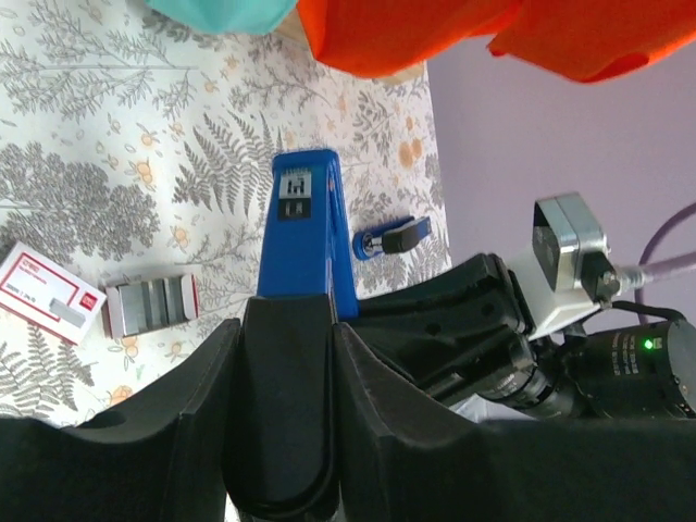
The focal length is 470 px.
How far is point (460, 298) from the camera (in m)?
0.282
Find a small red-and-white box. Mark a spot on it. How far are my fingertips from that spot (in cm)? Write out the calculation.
Where the fingertips would meet: pixel (286, 325), depth ≈ 14.9 cm
Small red-and-white box: pixel (30, 287), depth ≈ 29.1 cm
Ahead = object depth − fingertip depth = 29.1 − 14.9 = 14.2 cm
Right of the fingertips ≈ -16.2 cm
Down from the fingertips ≈ -0.5 cm
Total distance = √(ahead² + right² + down²) = √(14.2² + (-16.2)² + (-0.5)²) = 21.5 cm
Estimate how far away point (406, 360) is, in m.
0.289
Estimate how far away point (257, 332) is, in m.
0.123
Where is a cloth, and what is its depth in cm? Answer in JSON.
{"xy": [587, 38], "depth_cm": 29.5}
